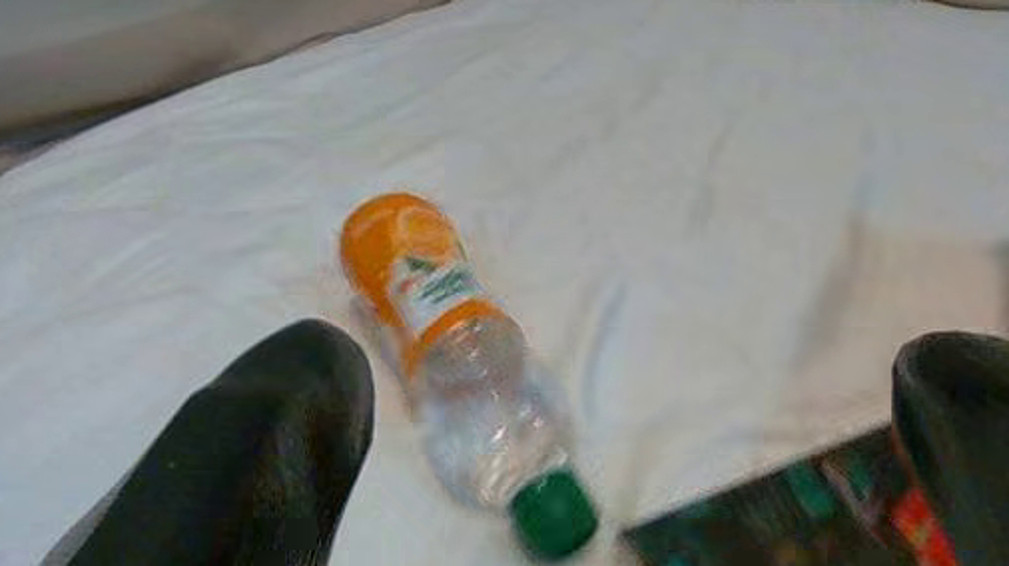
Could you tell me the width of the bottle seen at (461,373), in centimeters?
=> approx. 5.7 centimeters
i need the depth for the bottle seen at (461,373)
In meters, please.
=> approx. 0.341 meters
